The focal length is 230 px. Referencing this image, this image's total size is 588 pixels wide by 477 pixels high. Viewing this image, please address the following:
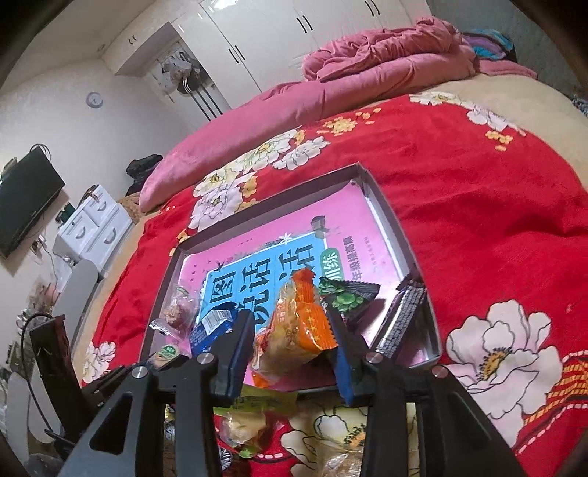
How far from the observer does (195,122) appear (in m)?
2.681

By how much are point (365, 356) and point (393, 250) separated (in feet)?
0.425

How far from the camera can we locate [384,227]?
199 mm

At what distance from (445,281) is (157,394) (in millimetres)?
188

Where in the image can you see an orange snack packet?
(297, 330)

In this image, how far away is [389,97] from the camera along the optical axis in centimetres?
47.8

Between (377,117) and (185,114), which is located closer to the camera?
(377,117)

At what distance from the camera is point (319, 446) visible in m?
0.112

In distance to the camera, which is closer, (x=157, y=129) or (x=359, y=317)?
(x=359, y=317)

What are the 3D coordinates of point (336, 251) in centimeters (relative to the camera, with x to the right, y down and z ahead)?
(4.3, -0.5, 21.6)

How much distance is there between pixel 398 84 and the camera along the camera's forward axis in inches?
17.79

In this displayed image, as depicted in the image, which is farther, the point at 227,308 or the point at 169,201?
the point at 169,201

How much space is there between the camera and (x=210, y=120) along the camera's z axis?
2.702m

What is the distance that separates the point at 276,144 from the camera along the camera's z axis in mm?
463

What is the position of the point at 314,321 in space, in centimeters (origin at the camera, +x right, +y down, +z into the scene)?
(1.1, 3.0, 10.1)

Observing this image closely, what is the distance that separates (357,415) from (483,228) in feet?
0.616

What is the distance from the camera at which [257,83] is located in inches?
74.87

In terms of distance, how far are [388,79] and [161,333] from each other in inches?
29.91
